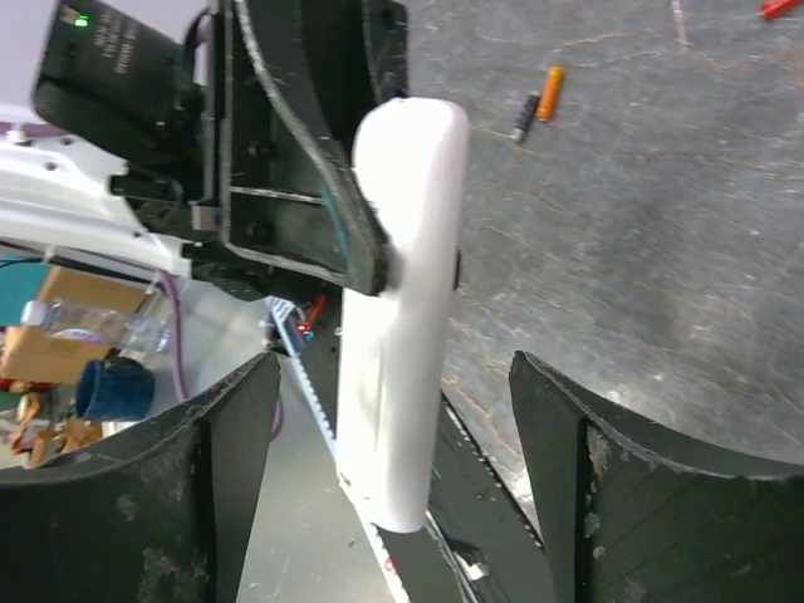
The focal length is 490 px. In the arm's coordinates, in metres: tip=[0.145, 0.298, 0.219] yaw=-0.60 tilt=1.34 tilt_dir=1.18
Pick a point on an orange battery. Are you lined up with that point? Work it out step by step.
Orange battery: pixel (554, 81)
Going straight down, the gripper lands at: (392, 362)
Error right in the image ≈ -0.001 m
Error up in the image ≈ 0.262 m
Image right, in the arm's axes = (cos(yaw), sin(yaw)) = (cos(-0.60), sin(-0.60)) = (0.825, -0.565)
Image up, in the arm's axes = (-sin(yaw), cos(yaw)) = (0.565, 0.825)
Move = error right · image right + error up · image up = -0.001 · (0.825, -0.565) + 0.262 · (0.565, 0.825) = (0.147, 0.217) m
New position = tip + move = (0.145, 0.298) + (0.147, 0.217) = (0.292, 0.515) m
Length of the move = √(0.147² + 0.217²) = 0.262 m
Lined up (within 0.02 m)? 0.262 ≥ 0.02, so no
